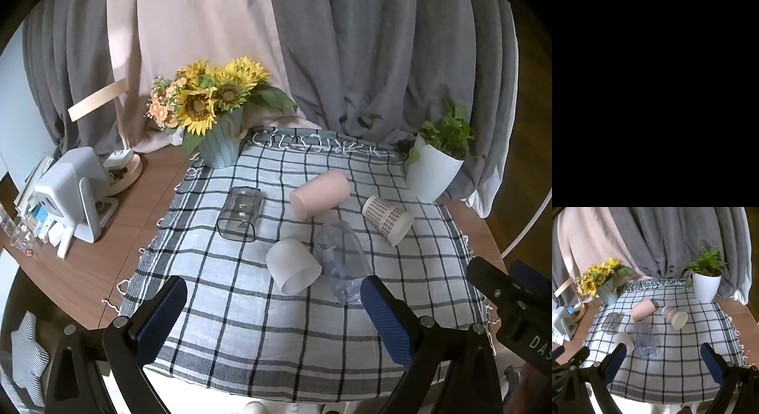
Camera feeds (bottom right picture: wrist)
Can you tell if the checked cloth at 677,350 is closer to the camera than the spot at pixel 646,318? Answer yes or no.
yes
Can you tell if the spot at pixel 648,365 is closer to the camera than the spot at pixel 733,299? Answer yes or no.
yes
What depth does the camera see the spot at pixel 619,330 at (mm)?
424 mm
The spot at pixel 599,331 is how far from the camera (mm)?
439 mm
please estimate depth for the spot at pixel 652,232
[mm]
387 mm
need distance the spot at pixel 619,330 to the checked cloth at 677,350
[mm]
274 mm
Give me the direct distance from the spot at pixel 652,232 to the spot at pixel 707,318. [mm]
498 mm
Report the depth value at the spot at pixel 707,318. [mm]
382 mm
